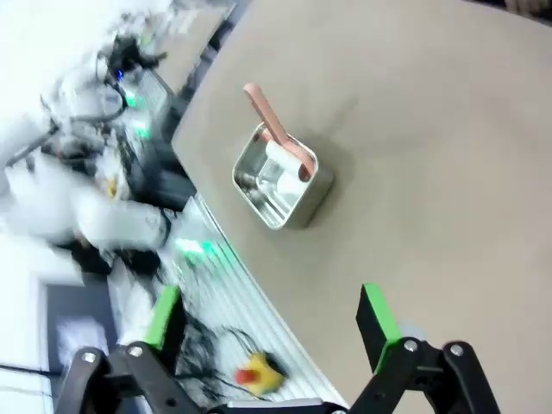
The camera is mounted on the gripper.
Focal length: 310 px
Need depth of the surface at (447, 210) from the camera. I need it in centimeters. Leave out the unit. 33.2
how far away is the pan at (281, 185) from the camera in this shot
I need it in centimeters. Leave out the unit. 55.6
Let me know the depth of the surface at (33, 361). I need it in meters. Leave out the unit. 1.392
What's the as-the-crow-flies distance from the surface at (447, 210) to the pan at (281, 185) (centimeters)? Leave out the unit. 29.9
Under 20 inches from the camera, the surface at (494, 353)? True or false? true
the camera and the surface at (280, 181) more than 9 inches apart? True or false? true
